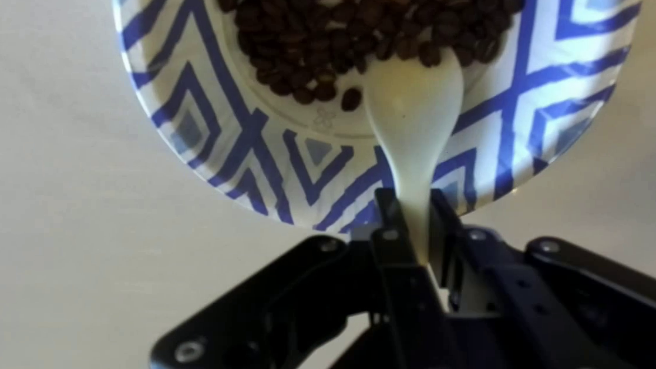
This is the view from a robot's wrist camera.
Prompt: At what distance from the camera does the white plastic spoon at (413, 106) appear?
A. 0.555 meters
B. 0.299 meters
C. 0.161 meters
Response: C

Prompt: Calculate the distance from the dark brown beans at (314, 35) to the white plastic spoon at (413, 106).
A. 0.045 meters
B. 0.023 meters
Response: A

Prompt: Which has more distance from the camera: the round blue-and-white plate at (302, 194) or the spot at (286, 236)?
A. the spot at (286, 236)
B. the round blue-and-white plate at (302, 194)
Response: A

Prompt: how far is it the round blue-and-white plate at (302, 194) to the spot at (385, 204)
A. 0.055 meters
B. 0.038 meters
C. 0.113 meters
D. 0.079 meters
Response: B

